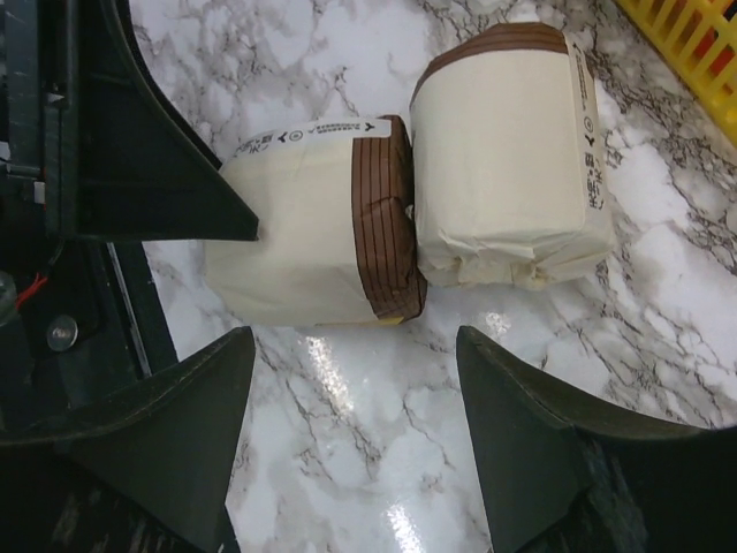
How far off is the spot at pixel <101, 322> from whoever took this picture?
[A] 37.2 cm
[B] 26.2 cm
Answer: A
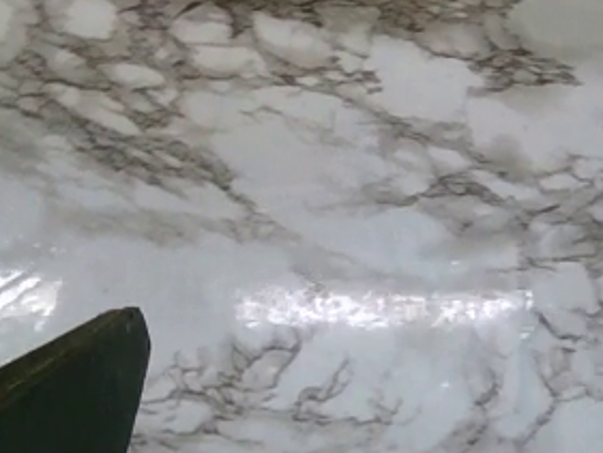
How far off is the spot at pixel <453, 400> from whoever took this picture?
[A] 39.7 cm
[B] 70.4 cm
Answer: A
